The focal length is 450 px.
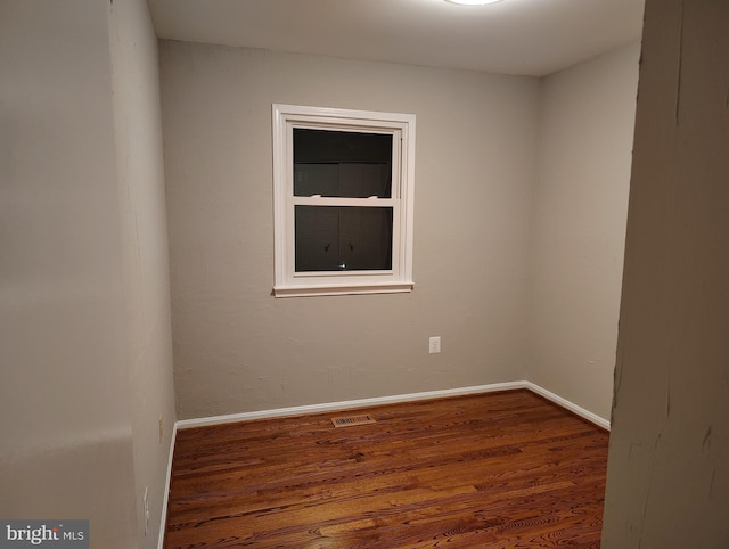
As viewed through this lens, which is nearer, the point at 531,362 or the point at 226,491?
the point at 226,491

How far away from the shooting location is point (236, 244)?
2.91m

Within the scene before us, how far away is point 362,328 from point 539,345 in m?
1.46

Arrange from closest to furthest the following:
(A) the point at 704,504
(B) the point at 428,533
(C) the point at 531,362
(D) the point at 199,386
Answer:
(A) the point at 704,504
(B) the point at 428,533
(D) the point at 199,386
(C) the point at 531,362

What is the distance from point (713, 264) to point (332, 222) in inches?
110

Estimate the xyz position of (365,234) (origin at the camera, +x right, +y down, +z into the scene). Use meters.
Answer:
(0.00, -0.29, 3.25)

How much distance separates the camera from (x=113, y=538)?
1065 millimetres

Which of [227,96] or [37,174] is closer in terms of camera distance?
[37,174]

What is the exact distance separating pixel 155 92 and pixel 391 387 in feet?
8.07

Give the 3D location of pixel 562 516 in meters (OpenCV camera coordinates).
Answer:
(0.92, 1.13, 2.09)

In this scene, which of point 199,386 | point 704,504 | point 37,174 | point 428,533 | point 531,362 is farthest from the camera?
point 531,362

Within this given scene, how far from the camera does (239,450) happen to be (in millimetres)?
2682

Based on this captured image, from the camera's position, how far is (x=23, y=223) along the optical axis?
0.71 meters

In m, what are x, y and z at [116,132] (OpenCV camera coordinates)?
(-0.66, -0.38, 1.19)

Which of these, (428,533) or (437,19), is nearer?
(428,533)

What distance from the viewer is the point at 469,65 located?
313 centimetres

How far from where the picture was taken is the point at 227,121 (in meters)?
2.80

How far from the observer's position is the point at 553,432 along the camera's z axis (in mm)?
2945

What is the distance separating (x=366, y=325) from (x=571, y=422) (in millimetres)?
1576

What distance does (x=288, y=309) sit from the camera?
10.1 feet

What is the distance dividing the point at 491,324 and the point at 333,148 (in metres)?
1.83

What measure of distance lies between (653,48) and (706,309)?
11.9 inches

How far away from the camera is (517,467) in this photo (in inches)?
98.8
